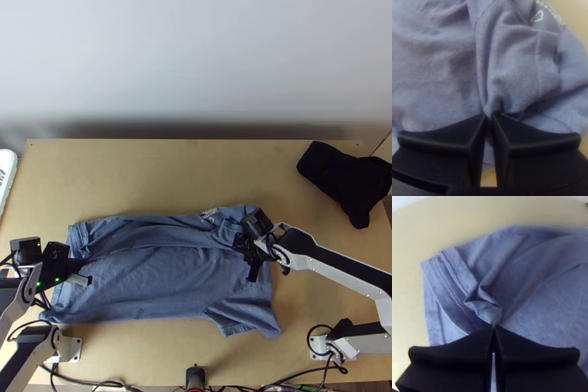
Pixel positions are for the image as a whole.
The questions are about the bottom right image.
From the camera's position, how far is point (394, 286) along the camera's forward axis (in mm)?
162

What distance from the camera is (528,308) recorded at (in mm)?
156

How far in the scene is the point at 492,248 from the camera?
18.3cm

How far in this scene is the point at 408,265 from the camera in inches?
7.01

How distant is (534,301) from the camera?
16.0 centimetres

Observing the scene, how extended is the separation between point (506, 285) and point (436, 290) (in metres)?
0.094

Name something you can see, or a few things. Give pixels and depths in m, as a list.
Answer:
- t-shirt [563,294]: 0.167 m

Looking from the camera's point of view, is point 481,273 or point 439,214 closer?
point 481,273

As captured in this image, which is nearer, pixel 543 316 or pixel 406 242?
pixel 543 316

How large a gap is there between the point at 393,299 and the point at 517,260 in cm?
20.2

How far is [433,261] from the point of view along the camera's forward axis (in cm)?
17.4

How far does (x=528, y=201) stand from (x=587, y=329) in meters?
0.371

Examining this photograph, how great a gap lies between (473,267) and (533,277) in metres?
0.087

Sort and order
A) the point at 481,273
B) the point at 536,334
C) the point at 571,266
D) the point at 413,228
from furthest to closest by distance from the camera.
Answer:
the point at 413,228 > the point at 571,266 > the point at 481,273 > the point at 536,334

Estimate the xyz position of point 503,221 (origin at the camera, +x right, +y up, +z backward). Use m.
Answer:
(0.027, 0.152, -0.230)

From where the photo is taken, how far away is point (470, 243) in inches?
7.35

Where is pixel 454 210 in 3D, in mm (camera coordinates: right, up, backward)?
(-88, 204, -247)

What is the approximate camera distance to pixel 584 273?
0.188 m
